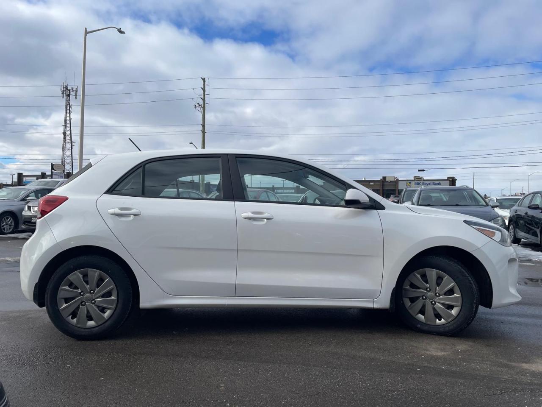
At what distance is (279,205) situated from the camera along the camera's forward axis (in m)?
3.90

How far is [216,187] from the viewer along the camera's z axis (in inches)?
157

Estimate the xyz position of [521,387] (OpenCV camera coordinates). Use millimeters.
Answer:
(1695, 1240, 2984)

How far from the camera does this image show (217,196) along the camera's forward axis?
3926 millimetres

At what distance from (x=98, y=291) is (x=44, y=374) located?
2.54ft

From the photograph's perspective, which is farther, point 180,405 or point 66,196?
point 66,196

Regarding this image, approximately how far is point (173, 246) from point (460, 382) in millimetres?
2422

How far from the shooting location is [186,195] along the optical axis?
394 centimetres

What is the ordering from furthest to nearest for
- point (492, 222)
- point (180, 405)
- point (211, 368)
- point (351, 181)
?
point (492, 222) → point (351, 181) → point (211, 368) → point (180, 405)

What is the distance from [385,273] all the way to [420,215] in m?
0.62

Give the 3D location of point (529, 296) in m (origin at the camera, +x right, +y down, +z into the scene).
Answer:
(3.41, 1.23, 5.82)

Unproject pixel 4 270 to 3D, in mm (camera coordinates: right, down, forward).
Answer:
(-4511, 1136, 7477)

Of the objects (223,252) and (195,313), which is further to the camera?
(195,313)

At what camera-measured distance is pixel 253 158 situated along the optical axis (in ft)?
13.6

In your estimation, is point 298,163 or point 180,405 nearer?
point 180,405

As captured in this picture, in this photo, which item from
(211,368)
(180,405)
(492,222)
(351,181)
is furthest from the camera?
(492,222)

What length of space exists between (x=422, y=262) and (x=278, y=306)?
4.38 ft

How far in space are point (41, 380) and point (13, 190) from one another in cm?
1242

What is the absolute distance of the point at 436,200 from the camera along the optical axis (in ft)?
34.9

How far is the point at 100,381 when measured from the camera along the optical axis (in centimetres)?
304

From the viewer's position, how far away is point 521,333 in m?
4.18

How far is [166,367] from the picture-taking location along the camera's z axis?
10.8 feet

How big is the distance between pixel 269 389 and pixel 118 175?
2261 millimetres
